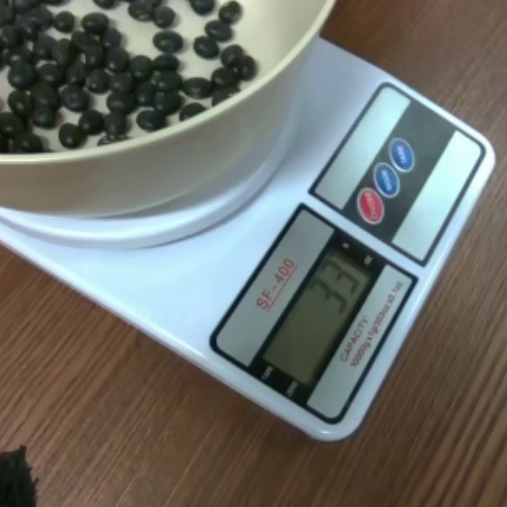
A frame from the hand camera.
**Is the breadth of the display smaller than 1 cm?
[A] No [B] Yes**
[A] No

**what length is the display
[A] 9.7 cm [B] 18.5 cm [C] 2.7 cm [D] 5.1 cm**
[D] 5.1 cm

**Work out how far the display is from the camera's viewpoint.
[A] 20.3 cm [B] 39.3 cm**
[A] 20.3 cm

